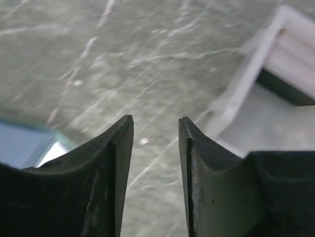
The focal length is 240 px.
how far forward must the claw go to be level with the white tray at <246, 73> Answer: 86 millimeters
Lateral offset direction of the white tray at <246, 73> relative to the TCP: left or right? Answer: right
